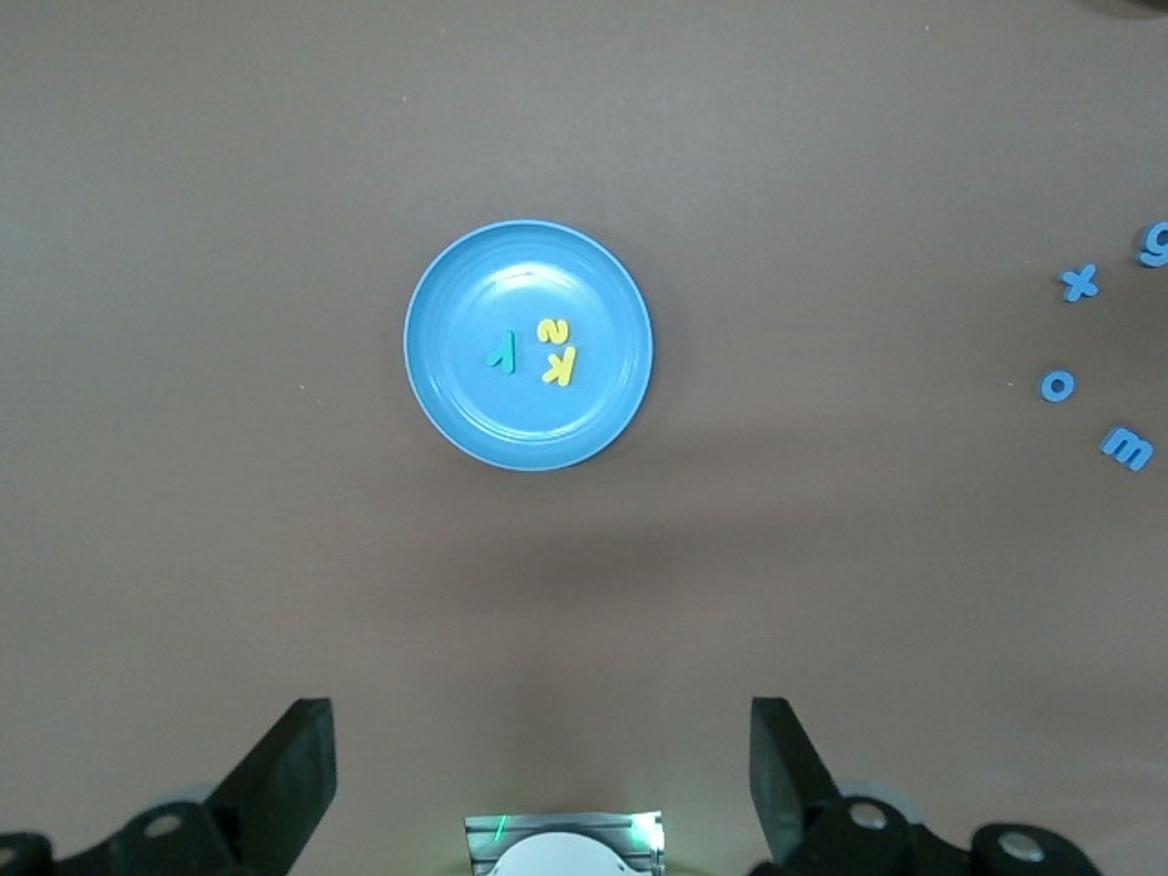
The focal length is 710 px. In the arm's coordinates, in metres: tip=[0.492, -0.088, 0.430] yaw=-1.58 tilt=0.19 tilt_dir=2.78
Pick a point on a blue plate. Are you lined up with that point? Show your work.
Blue plate: at (530, 333)
Where the gripper would land: (611, 381)
Error right in the image ≈ -0.065 m
Error up in the image ≈ 0.039 m
Image right, in the arm's axes = (cos(yaw), sin(yaw)) = (cos(-1.58), sin(-1.58)) = (-0.009, -1.000)
Image up, in the arm's axes = (-sin(yaw), cos(yaw)) = (1.000, -0.009)
Move = error right × image right + error up × image up = -0.065 × (-0.009, -1.000) + 0.039 × (1.000, -0.009) = (0.040, 0.065) m
New position = tip + move = (0.492, -0.088) + (0.040, 0.065) = (0.532, -0.023) m
Length of the move = √(0.040² + 0.065²) = 0.076 m
Lined up (within 0.02 m)? 0.076 ≥ 0.02, so no
